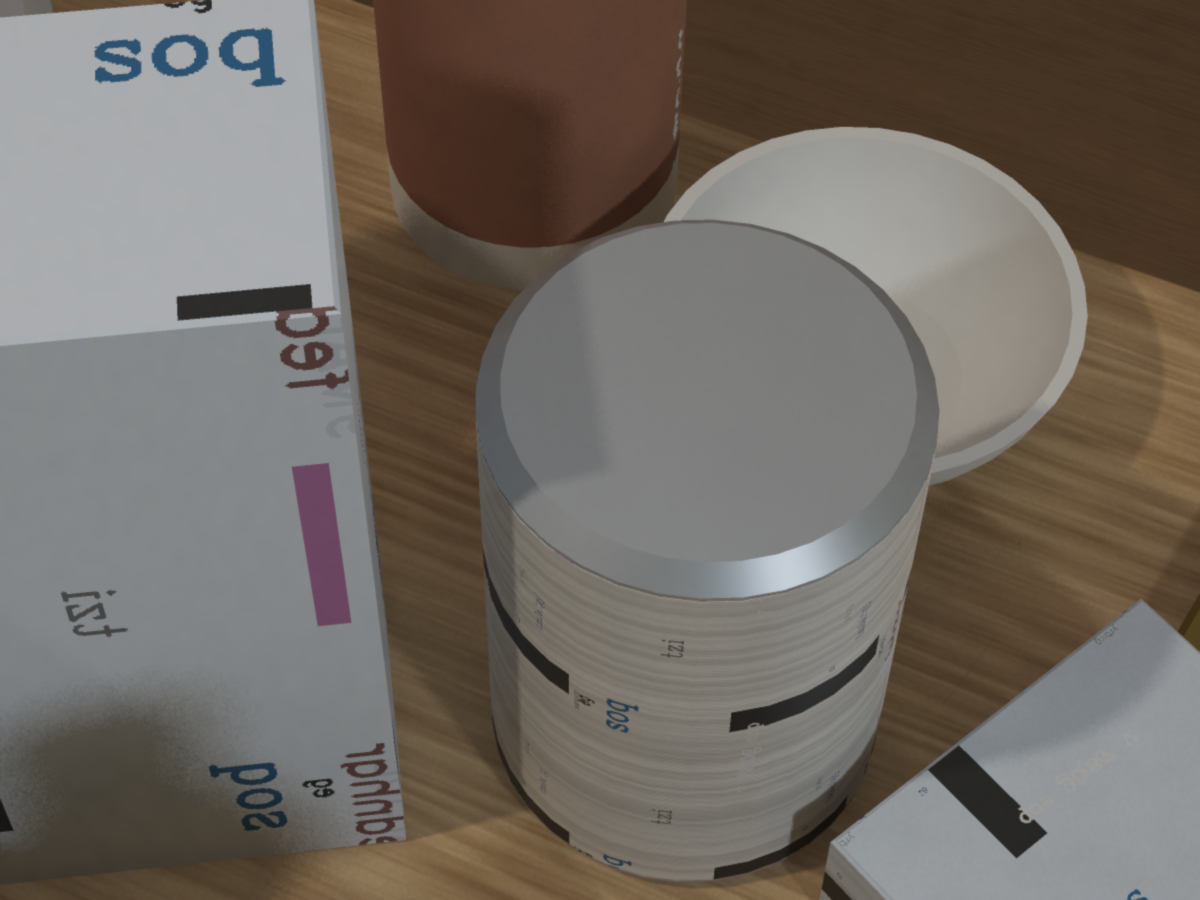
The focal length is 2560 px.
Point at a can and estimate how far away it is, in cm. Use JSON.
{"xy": [697, 540], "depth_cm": 38.8}
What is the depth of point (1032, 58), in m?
1.852
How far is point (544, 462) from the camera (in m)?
0.396
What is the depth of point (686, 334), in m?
0.410
